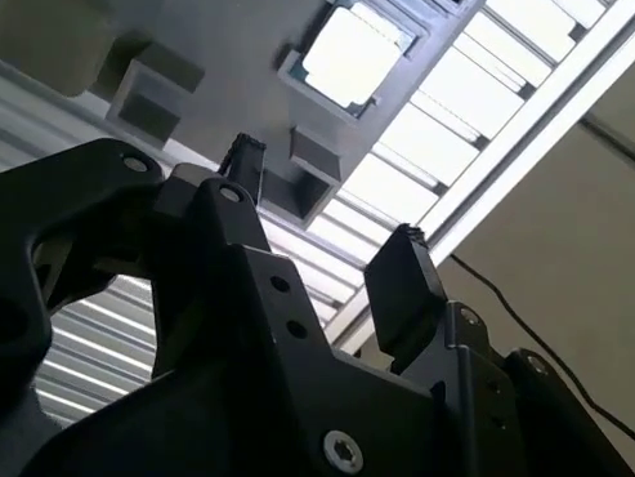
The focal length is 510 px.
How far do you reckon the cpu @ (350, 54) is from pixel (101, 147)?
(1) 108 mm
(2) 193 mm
(2)
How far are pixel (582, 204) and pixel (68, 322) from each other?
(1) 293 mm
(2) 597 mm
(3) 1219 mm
(3)
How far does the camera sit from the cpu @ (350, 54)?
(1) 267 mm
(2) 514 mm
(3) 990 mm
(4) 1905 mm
(1)
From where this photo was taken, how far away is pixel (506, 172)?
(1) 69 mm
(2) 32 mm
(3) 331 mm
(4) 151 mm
(3)
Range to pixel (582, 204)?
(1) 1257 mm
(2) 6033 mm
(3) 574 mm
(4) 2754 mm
(1)
